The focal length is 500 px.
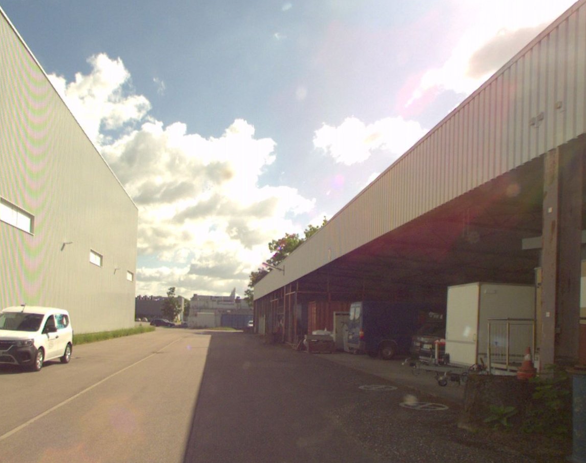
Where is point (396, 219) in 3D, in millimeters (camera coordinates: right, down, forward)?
(2504, -217, 13446)

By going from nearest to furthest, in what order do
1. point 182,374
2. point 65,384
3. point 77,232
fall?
point 65,384 → point 182,374 → point 77,232

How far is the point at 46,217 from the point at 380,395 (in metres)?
23.1

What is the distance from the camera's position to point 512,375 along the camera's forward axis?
7526mm

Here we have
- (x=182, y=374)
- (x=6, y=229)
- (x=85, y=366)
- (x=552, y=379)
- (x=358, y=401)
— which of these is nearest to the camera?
(x=552, y=379)

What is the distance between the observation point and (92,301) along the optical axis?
120ft

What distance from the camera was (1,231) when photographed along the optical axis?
2077 cm

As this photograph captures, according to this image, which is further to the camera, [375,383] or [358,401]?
[375,383]

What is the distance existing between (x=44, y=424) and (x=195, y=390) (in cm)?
403

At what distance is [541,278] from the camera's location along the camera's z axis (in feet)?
25.1

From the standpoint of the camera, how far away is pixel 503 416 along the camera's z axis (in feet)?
21.8

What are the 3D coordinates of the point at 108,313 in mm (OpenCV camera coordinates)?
(-16746, 7114, 42292)

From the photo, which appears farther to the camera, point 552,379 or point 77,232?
point 77,232

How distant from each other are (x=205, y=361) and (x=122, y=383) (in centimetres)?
630

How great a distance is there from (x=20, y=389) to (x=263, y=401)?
531 centimetres

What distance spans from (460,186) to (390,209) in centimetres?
390

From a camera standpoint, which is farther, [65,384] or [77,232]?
[77,232]

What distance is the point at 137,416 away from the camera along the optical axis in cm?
733

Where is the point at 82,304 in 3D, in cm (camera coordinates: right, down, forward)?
(-1528, 503, 3362)

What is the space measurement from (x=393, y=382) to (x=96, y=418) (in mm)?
7595

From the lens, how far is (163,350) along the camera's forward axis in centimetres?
2463

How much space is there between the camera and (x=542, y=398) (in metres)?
6.71

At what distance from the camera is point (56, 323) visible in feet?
46.5
